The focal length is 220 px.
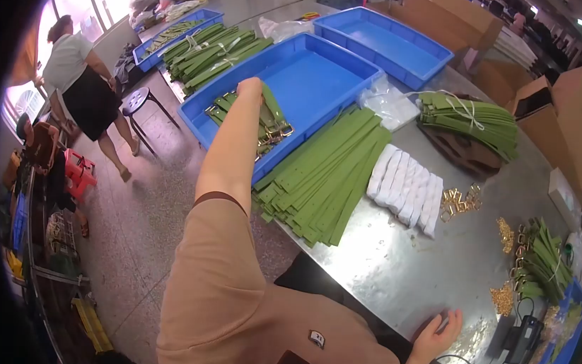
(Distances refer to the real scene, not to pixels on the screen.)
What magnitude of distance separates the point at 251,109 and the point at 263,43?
0.420 meters

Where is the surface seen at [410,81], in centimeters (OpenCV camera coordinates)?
(40.7, -36.1, 62.0)

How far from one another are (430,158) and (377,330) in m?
0.513

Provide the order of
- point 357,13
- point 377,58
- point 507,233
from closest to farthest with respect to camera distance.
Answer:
point 507,233 → point 377,58 → point 357,13

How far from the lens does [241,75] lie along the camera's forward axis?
68.4 cm

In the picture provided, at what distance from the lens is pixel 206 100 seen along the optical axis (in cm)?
65.4

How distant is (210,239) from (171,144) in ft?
5.498

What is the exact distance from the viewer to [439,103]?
1.634ft

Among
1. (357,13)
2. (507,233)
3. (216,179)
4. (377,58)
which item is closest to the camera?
(216,179)

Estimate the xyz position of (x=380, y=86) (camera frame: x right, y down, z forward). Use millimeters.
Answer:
(262, -293, 574)

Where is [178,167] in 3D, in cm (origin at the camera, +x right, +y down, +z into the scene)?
(-90.6, -11.1, 156.3)

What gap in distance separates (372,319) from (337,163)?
0.400 meters

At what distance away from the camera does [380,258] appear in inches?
17.22

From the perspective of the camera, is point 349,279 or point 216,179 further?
point 349,279

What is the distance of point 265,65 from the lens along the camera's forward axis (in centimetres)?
70.4

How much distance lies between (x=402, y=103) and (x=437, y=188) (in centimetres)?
28.0

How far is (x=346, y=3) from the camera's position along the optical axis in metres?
1.650

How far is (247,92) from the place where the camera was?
1.458 feet

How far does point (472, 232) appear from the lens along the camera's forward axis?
1.394 ft

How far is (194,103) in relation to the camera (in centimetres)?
63.3

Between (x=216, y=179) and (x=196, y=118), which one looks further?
(x=196, y=118)

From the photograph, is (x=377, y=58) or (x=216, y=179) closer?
(x=216, y=179)

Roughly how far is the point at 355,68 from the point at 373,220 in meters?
0.503
